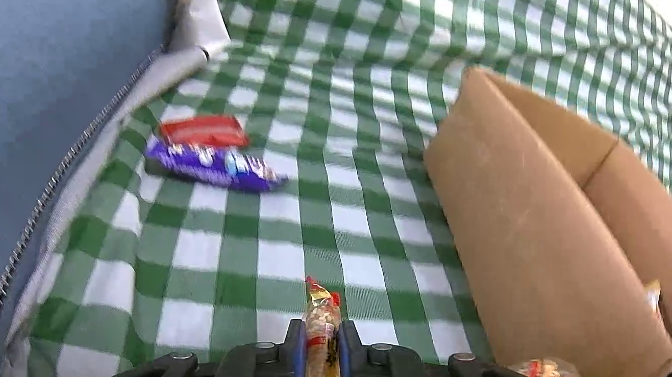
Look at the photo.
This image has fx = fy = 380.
What's the as-the-crow-flies distance from the cardboard box at (562, 226) to the red packet at (201, 130)? Reply in plain English.
=> Straight-line distance, the cardboard box at (562, 226) to the red packet at (201, 130): 30.7 centimeters.
Can I get the width of the purple candy packet at (221, 167)? Use a full sentence.
=> The physical width of the purple candy packet at (221, 167) comes out to 3.0 centimeters.
From this vantage point, how far off is the cardboard box at (562, 226)? Use a full sentence.
=> From the lens, the cardboard box at (562, 226) is about 21.1 centimeters away.
